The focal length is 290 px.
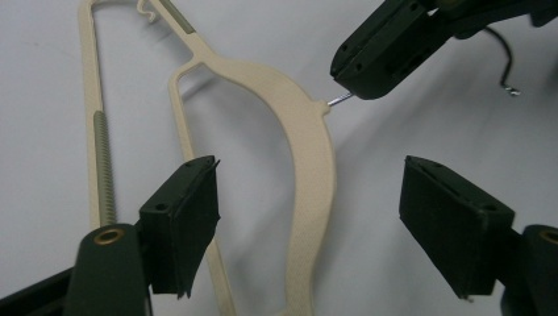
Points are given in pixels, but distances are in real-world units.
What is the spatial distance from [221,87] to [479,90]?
16.8cm

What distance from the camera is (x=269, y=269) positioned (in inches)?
5.23

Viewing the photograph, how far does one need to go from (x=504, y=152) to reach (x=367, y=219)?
0.298 ft

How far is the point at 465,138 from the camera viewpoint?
0.542 feet

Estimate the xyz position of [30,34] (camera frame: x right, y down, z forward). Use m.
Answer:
(-0.199, -0.099, 0.228)

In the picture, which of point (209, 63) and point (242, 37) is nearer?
point (209, 63)

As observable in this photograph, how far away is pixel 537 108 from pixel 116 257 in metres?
0.229

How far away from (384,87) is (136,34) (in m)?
0.200

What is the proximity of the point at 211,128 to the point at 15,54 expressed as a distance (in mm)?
175

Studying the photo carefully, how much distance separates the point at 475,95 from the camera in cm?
18.1

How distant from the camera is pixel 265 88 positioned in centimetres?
16.5

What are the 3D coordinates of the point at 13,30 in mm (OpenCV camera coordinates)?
(-216, -103, 231)

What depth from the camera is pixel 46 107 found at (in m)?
0.189

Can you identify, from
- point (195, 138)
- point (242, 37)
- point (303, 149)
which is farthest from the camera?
point (242, 37)

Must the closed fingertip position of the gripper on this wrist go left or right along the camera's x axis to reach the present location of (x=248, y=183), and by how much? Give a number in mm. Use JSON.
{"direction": "left", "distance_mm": 27}

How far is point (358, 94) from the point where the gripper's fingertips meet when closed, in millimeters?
43

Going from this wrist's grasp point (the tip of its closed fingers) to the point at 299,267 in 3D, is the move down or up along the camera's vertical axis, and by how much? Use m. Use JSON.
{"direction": "down", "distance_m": 0.042}

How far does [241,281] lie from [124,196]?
79 millimetres

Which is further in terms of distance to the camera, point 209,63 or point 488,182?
point 209,63

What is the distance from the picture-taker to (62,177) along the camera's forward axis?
0.530 feet

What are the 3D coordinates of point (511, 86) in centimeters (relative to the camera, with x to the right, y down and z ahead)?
(15.0, -4.6, 18.3)

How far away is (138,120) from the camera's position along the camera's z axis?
0.180 m

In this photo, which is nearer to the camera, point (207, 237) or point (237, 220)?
point (207, 237)

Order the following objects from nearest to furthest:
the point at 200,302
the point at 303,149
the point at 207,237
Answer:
the point at 207,237
the point at 200,302
the point at 303,149

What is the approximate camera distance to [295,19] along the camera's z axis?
0.744 feet

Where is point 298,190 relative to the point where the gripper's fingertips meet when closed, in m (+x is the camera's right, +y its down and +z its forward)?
(0.000, 0.008, 0.028)

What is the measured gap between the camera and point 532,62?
0.192 m
